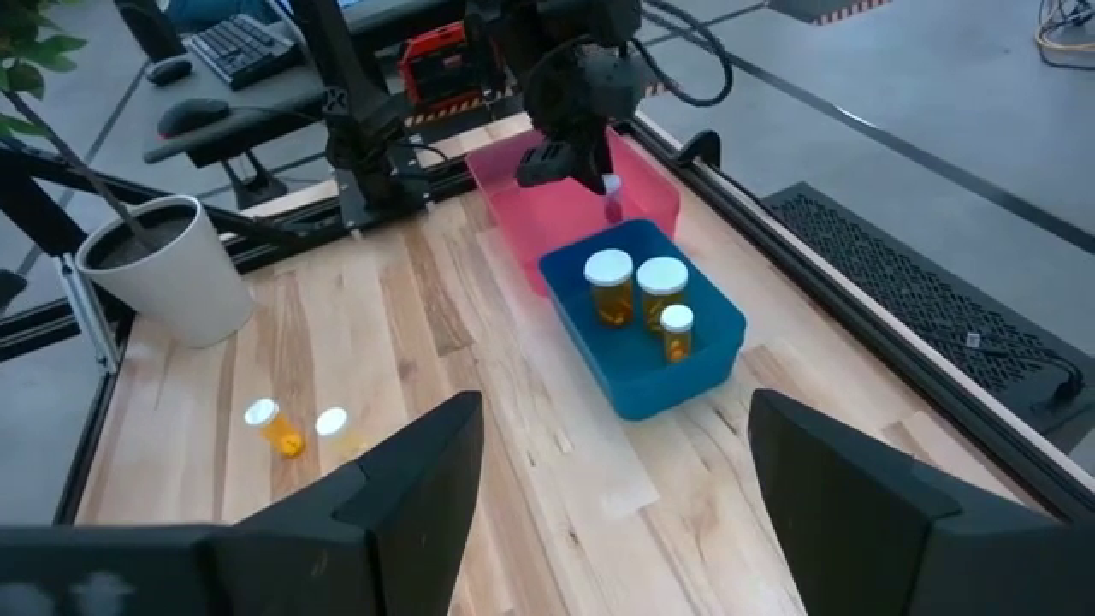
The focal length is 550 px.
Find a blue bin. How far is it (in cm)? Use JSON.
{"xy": [647, 384], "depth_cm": 45.1}
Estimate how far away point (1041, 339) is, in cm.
75.0
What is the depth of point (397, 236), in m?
0.76
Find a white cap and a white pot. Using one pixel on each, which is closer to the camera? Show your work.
White cap: at (609, 266), depth ≈ 53.5 cm
White pot: at (183, 288), depth ≈ 62.2 cm
Comparison: 53.5 < 62.2
Answer: white cap
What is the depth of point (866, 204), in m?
1.90
